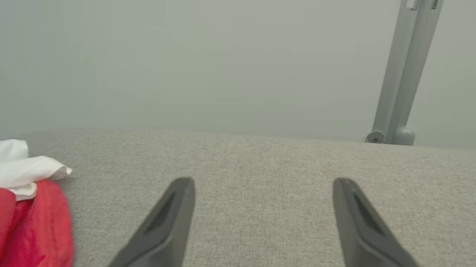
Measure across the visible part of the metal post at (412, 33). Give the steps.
Real span ≈ 7.0 cm
Edges: (394, 29), (432, 38)
Span in pixels = sqrt((432 - 394)^2 + (38 - 29)^2) = 39 px
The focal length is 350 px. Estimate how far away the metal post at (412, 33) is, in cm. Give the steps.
Distance = focal length * real span / span in pixels = 350 * 7.0 / 39 = 62.8 cm
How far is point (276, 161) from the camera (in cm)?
34.5
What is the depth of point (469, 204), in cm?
29.0
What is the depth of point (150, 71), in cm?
66.2
